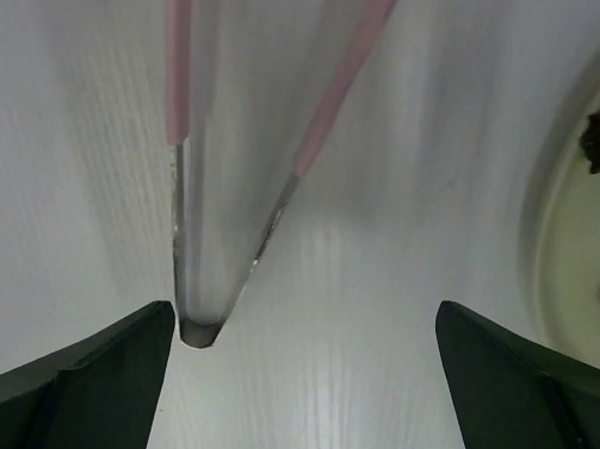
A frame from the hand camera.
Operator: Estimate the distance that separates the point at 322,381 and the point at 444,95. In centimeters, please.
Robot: 13.2 cm
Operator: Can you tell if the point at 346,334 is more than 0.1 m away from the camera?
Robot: yes
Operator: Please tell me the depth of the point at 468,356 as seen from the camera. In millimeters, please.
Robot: 121 mm
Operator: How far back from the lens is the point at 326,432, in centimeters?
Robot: 22.3 cm
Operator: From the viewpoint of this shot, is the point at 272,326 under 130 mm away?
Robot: no
